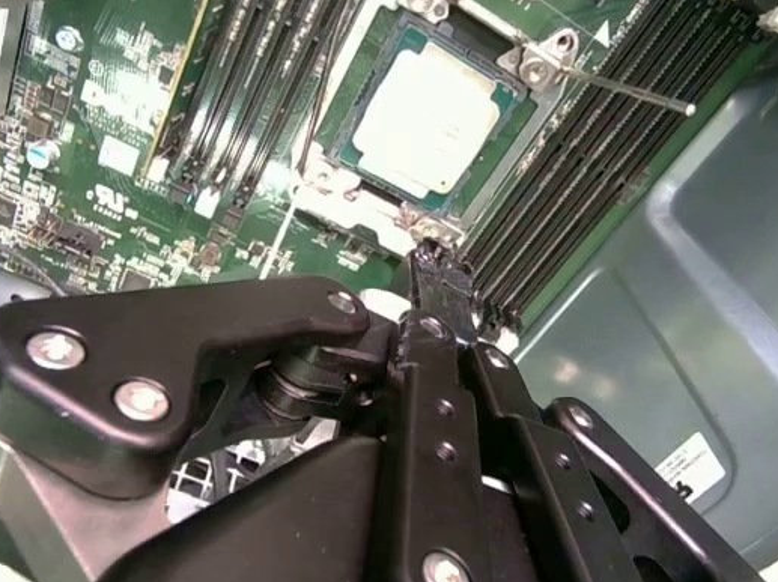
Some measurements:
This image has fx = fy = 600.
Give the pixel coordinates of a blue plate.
I can't spot any blue plate.
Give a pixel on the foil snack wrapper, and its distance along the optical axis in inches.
I can't spot any foil snack wrapper.
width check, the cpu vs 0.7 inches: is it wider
Yes.
